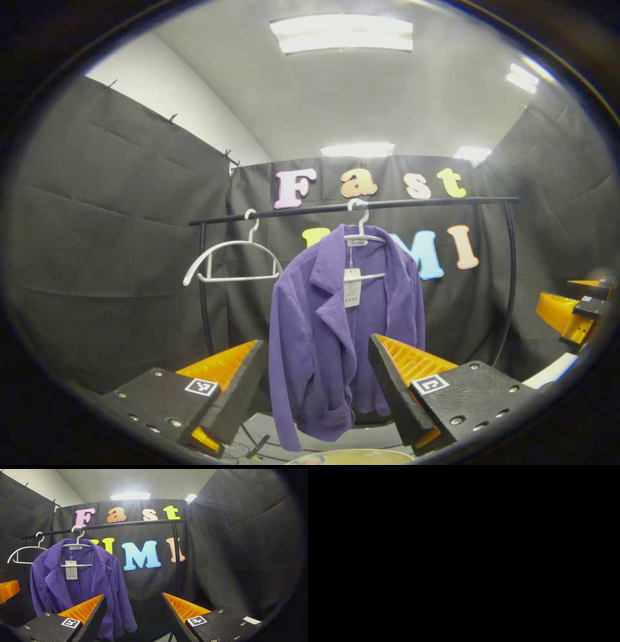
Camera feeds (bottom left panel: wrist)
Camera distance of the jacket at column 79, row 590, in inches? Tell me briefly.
The camera is 15.0 inches from the jacket at column 79, row 590.
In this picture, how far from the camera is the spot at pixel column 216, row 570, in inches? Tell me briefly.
Estimated at 31.1 inches.
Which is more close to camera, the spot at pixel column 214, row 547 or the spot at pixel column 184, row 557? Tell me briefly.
The nearer one is the spot at pixel column 214, row 547.
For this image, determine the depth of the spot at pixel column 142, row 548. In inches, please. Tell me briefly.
Depth: 41.1 inches.
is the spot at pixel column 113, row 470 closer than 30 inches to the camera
no
